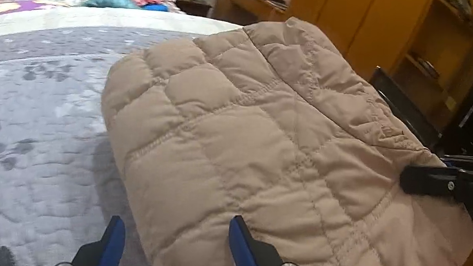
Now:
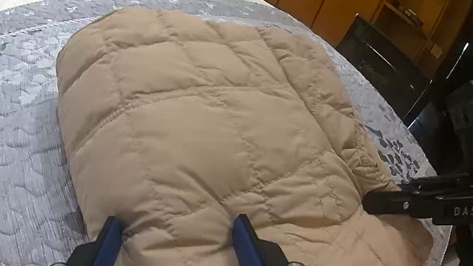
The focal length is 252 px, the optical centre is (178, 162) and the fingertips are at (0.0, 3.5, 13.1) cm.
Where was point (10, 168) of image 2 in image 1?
[89, 189]
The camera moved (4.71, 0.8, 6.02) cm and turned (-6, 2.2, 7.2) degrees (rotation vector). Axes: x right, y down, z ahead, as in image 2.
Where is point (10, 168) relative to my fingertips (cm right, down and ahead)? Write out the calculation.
Same point in image 1: (89, 189)
Lens distortion: too large to triangulate
Depth by eye ≈ 17.9 cm
Right of the camera ≈ -14.3 cm
Down from the camera ≈ 0.5 cm
From the fingertips = (right, down, depth) - fingertips = (-14.3, 0.5, 17.9) - (0.0, 3.5, 13.1) = (-14.3, -3.0, 4.8) cm
Would closing now pinch that exact spot? no
